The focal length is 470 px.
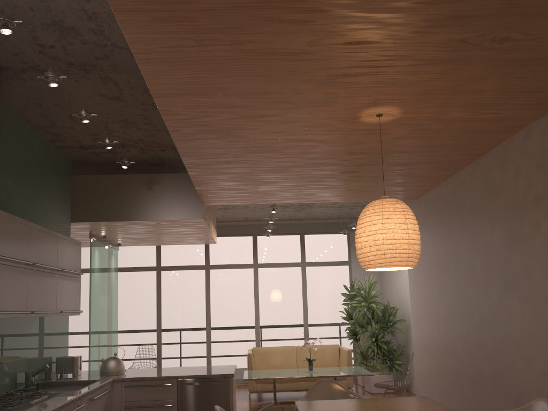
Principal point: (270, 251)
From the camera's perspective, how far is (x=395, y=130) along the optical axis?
343cm

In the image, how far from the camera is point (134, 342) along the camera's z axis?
9.74 metres

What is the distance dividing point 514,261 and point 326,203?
5.07 meters

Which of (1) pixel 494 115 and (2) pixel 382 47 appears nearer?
(2) pixel 382 47

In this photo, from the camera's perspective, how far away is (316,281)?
10.0 metres

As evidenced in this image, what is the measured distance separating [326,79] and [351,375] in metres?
4.97

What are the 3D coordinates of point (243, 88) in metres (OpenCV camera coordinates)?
(-0.16, -0.93, 2.70)

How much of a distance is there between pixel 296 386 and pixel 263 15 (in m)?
6.78

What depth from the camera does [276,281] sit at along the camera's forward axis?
10.0 meters

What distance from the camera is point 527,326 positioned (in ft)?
11.5

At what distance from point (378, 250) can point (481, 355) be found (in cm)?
206

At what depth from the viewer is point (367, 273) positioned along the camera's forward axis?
1012cm

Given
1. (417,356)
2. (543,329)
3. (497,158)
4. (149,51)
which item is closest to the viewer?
(149,51)

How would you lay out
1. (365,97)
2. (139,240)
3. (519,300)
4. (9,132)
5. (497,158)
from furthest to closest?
(139,240), (9,132), (497,158), (519,300), (365,97)

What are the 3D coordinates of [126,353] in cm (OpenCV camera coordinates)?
(-297, 210, 971)

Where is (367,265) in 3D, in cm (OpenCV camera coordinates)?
(60, 9, 294)

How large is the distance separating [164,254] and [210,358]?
2386 mm

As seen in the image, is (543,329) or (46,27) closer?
(46,27)

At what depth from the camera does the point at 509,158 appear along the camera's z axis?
3.69 meters

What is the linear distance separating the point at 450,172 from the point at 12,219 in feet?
12.6

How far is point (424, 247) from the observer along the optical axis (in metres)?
5.54

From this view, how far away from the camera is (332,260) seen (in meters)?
10.1

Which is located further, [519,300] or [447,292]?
[447,292]
